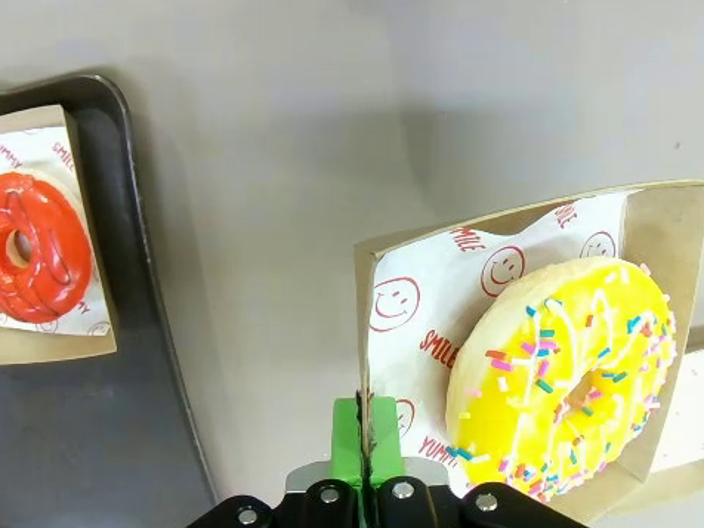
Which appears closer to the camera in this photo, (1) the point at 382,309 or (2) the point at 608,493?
(1) the point at 382,309

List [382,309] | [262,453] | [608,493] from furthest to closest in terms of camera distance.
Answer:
[262,453] → [608,493] → [382,309]

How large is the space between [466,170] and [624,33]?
0.137 meters

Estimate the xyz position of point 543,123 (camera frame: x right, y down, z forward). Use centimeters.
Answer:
(11.4, -8.5, 30.0)

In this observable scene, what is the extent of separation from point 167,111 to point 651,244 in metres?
0.258

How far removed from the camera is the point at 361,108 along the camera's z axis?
29.5 cm

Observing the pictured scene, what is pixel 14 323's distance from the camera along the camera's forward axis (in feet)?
1.023

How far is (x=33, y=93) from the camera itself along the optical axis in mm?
259

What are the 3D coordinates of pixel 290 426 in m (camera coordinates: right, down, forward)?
(-0.043, 0.112, 0.356)

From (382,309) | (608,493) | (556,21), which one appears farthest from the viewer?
(556,21)

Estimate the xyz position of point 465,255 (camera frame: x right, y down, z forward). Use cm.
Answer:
(3.3, -0.3, 15.4)

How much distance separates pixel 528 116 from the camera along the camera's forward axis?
29.9 centimetres

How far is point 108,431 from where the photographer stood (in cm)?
34.8

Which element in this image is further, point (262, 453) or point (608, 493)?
point (262, 453)

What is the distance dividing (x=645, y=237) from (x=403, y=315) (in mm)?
102

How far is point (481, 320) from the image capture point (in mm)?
159

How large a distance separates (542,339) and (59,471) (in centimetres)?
38.3

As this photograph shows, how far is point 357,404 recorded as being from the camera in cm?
13.7

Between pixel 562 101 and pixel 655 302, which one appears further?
pixel 562 101

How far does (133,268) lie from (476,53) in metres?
0.241

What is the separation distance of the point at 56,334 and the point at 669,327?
336 millimetres

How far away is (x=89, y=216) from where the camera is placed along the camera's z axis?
0.278 metres

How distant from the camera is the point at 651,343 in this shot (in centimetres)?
16.6
